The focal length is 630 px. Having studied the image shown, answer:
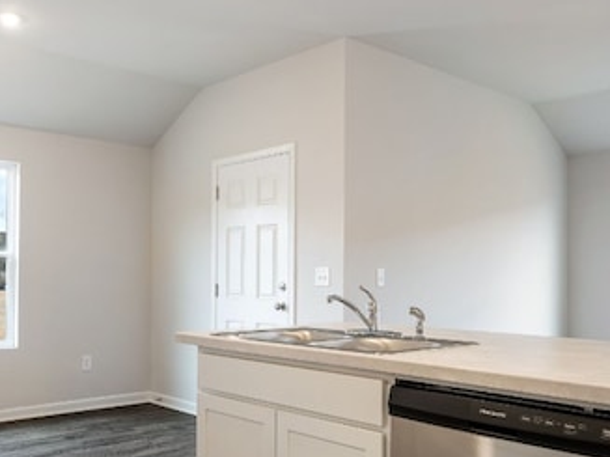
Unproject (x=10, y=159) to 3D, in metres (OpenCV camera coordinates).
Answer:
(-2.37, -0.56, 4.86)

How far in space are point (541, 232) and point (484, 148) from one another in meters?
1.18

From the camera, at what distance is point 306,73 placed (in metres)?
4.37

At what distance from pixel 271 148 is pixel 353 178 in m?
0.73

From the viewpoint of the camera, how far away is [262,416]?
210 centimetres

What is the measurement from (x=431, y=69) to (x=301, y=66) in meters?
1.01

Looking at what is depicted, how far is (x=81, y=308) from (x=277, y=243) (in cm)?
194

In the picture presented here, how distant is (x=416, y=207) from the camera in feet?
15.1

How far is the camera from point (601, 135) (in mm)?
6114

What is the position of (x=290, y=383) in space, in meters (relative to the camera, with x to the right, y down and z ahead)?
(-0.05, 0.51, 2.02)

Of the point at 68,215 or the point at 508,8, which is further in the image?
the point at 68,215

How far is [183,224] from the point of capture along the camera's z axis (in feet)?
17.6

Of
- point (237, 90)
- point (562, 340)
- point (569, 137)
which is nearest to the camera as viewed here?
point (562, 340)

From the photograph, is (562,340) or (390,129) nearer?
(562,340)

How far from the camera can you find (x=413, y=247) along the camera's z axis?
14.9 feet

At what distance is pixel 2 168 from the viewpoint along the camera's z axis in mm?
4917

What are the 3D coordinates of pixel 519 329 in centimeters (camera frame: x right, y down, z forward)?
(181, 88, 561)

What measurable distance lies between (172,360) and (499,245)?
2907 millimetres

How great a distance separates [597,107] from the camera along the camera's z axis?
575 centimetres

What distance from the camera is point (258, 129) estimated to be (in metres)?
4.69

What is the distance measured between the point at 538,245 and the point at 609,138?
1.17 m

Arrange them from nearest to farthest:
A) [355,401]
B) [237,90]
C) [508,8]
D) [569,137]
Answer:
[355,401] < [508,8] < [237,90] < [569,137]

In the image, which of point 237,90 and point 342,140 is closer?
point 342,140
